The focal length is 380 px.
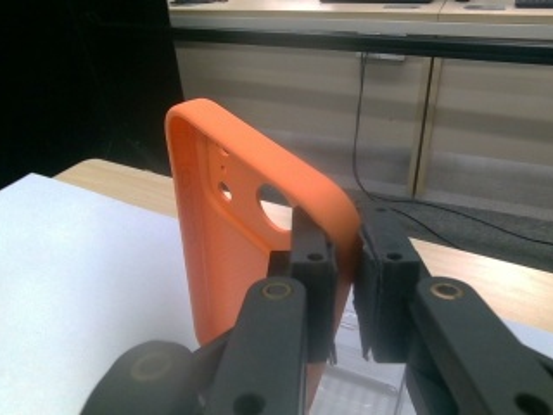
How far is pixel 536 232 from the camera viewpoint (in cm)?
140.6

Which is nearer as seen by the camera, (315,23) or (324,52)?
(315,23)

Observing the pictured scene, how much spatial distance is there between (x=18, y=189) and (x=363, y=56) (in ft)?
3.710

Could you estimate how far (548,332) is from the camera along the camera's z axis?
1.024ft

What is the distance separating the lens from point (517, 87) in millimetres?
1167

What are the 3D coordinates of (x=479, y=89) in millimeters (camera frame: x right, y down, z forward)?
(693, -404, 1225)

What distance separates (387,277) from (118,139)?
173.3 cm

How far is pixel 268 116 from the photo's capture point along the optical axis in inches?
65.31

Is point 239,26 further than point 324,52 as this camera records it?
No

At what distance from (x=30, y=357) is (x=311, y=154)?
155.9 centimetres

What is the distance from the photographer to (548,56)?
0.764m

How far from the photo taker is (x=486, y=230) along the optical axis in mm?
1444

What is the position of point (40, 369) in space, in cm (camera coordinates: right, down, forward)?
(-20.6, 14.2, 34.5)

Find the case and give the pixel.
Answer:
(234, 234)

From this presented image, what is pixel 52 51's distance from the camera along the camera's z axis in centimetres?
130.9

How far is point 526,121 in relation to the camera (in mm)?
1212

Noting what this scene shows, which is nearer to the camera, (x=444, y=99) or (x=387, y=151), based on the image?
(x=444, y=99)
